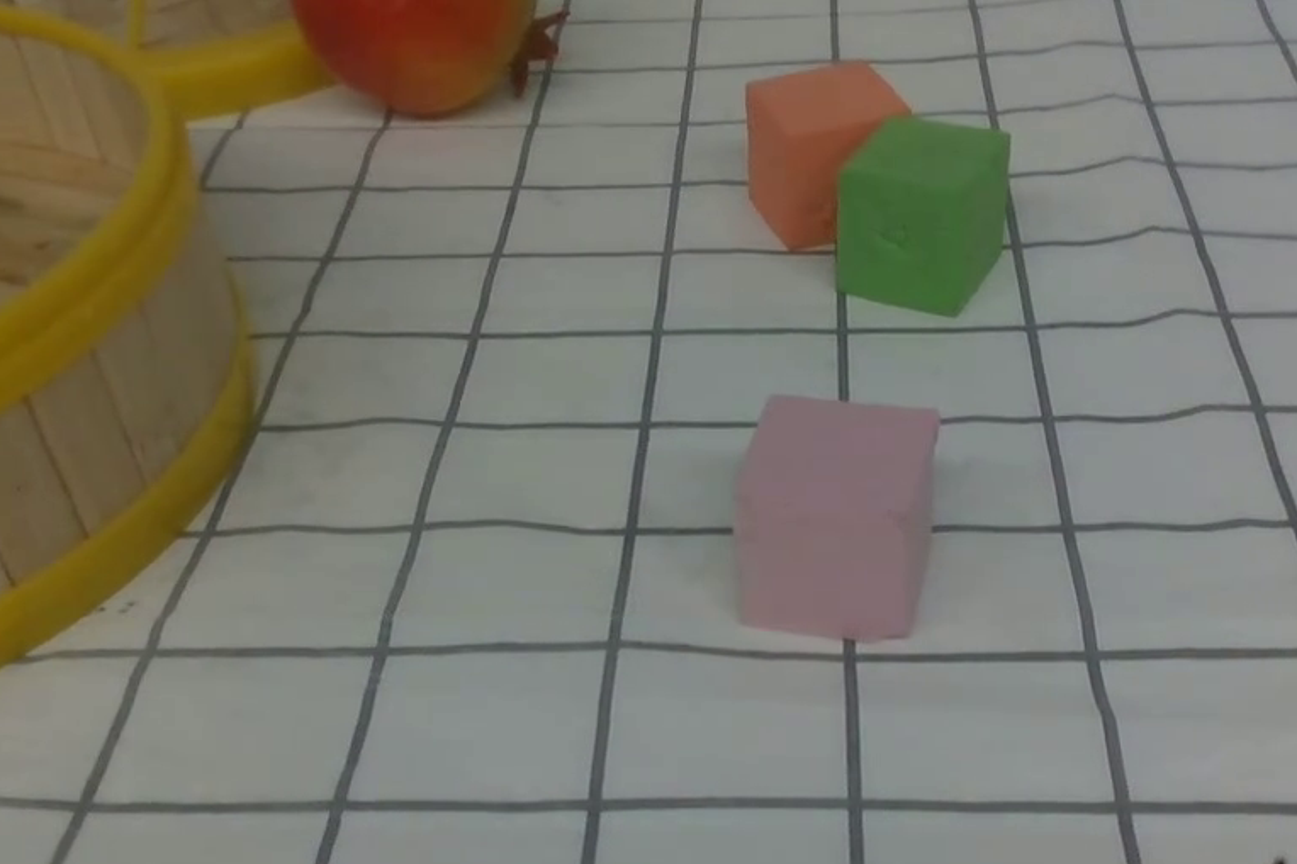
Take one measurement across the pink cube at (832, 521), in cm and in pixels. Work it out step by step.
Actual size ≈ 5.0 cm
Endpoints: (821, 635), (844, 402)
Apparent size = √((844 − 821)² + (635 − 402)²) = 234 px
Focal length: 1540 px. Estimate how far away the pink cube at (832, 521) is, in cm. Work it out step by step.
Distance from the camera = focal length × actual size / apparent size = 1540 × 5.0 / 234 = 32.9 cm
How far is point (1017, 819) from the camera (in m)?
0.296
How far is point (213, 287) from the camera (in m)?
0.377
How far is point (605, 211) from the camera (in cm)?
46.9
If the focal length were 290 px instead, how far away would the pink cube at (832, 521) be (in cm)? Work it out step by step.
Distance from the camera = focal length × actual size / apparent size = 290 × 5.0 / 234 = 6.2 cm
